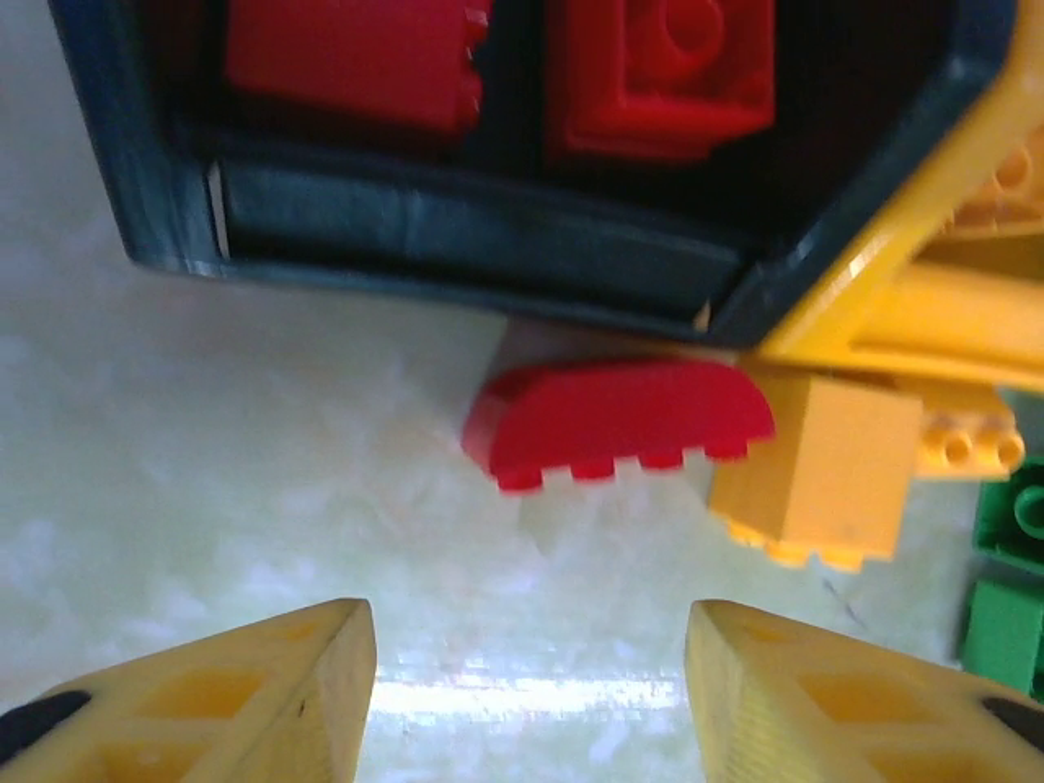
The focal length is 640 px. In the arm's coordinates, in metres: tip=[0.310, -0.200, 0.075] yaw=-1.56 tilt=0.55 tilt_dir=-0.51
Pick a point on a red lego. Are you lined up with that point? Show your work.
Red lego: pixel (581, 416)
Spot straight below the gripper: (457, 505)
Offset right in the image ≈ 0.018 m
Offset up in the image ≈ 0.024 m
Image right, in the arm's axes = (cos(yaw), sin(yaw)) = (cos(-1.56), sin(-1.56)) = (0.011, -1.000)
Image up, in the arm's axes = (-sin(yaw), cos(yaw)) = (1.000, 0.011)
Move = offset right · image right + offset up · image up = 0.018 · (0.011, -1.000) + 0.024 · (1.000, 0.011) = (0.024, -0.018) m
New position = tip + move = (0.310, -0.200) + (0.024, -0.018) = (0.334, -0.218) m
Length of the move = √(0.024² + (-0.018)²) = 0.030 m
Lined up (within 0.02 m)? 0.030 ≥ 0.02, so no
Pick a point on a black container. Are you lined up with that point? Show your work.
Black container: pixel (632, 252)
Spot straight below the gripper: (457, 505)
Offset right in the image ≈ 0.024 m
Offset up in the image ≈ 0.054 m
Image right, in the arm's axes = (cos(yaw), sin(yaw)) = (cos(-1.56), sin(-1.56)) = (0.011, -1.000)
Image up, in the arm's axes = (-sin(yaw), cos(yaw)) = (1.000, 0.011)
Move = offset right · image right + offset up · image up = 0.024 · (0.011, -1.000) + 0.054 · (1.000, 0.011) = (0.054, -0.023) m
New position = tip + move = (0.310, -0.200) + (0.054, -0.023) = (0.364, -0.223) m
Length of the move = √(0.054² + (-0.023)²) = 0.059 m
Lined up (within 0.02 m)? 0.059 ≥ 0.02, so no
